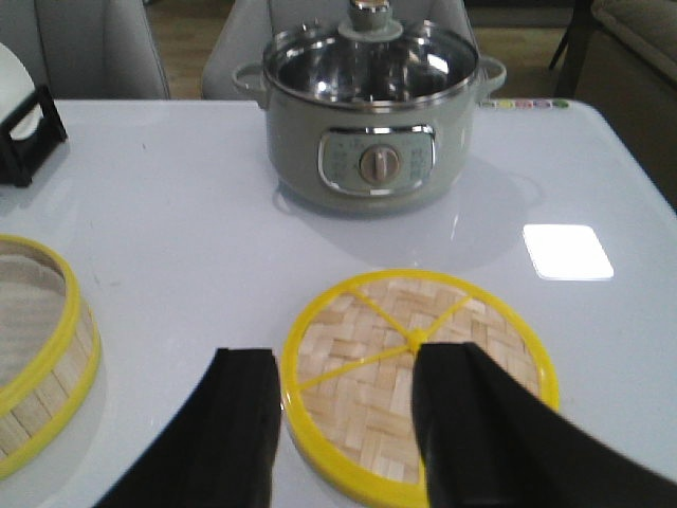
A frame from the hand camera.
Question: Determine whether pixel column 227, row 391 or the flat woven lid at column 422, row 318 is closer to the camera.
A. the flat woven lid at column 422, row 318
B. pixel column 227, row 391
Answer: B. pixel column 227, row 391

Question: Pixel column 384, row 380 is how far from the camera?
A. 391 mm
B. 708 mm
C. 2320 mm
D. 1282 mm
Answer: A. 391 mm

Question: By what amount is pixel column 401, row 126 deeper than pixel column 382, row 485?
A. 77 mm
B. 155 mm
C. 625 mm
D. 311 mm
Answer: B. 155 mm

